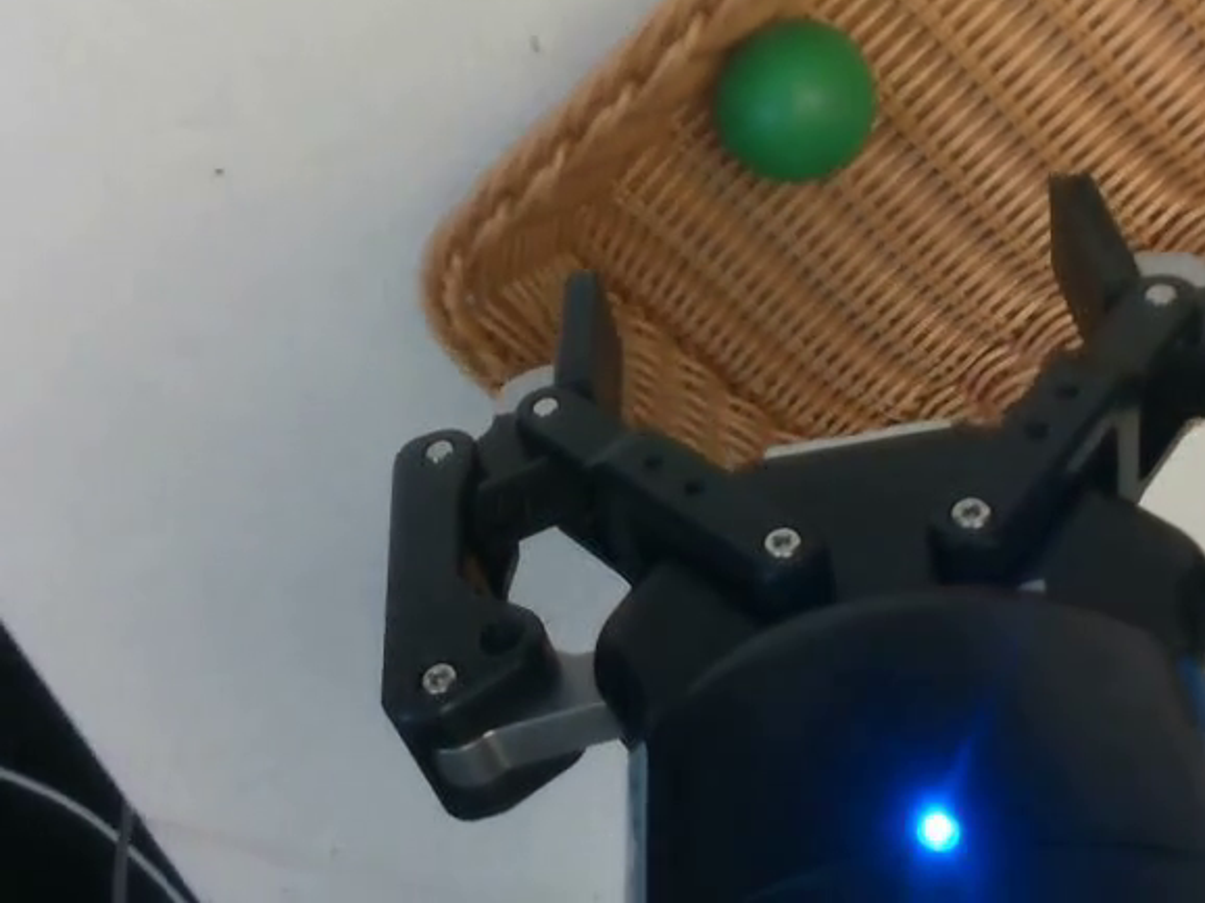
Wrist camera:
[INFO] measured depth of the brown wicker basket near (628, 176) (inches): 15.3
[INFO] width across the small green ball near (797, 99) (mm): 44
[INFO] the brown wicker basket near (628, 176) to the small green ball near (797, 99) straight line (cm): 7.6
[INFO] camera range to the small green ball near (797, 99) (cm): 33.0
